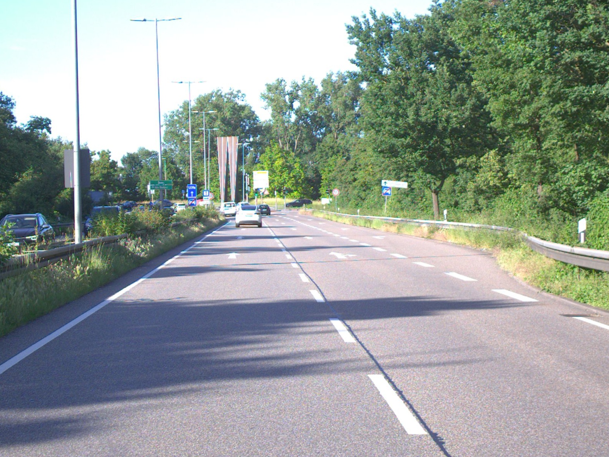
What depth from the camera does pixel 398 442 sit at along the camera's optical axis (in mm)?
8516

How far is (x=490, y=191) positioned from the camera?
226 feet

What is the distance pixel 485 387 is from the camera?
11.0 metres

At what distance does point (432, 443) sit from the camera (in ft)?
27.5

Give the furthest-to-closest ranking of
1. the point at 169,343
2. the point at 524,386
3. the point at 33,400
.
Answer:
the point at 169,343 > the point at 524,386 > the point at 33,400

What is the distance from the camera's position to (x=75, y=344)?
14300mm

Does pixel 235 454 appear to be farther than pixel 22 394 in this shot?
No

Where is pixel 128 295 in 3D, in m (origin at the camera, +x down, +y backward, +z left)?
(1.12, -22.18, 2.97)

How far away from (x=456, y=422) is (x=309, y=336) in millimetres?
6062

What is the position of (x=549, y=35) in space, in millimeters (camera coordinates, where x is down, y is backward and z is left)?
(-5158, -35618, -6594)

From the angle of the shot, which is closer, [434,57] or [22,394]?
[22,394]

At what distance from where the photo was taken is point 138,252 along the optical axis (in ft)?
110

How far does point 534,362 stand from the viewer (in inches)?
500

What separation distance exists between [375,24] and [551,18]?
107 feet

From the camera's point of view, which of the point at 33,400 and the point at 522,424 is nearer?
the point at 522,424

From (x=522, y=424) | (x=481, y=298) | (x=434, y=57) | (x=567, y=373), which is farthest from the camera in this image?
(x=434, y=57)

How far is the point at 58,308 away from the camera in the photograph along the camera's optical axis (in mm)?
18761

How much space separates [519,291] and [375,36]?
46043 mm

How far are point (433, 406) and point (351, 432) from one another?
56.0 inches

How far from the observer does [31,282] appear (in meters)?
19.7

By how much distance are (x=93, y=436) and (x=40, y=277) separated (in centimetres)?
1236

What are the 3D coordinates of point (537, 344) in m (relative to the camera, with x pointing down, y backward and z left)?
(1.25, -14.37, -2.53)

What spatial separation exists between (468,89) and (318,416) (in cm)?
5706
